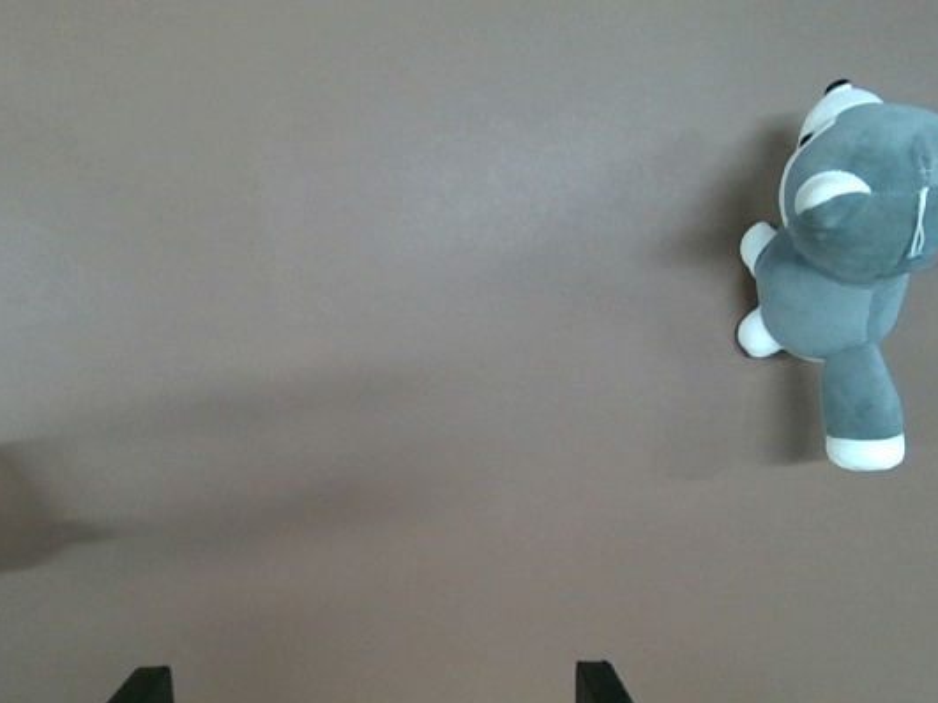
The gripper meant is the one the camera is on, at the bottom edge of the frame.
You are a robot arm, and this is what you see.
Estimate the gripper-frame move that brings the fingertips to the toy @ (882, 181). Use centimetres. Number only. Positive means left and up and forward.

(-29.9, +18.1, +27.5)

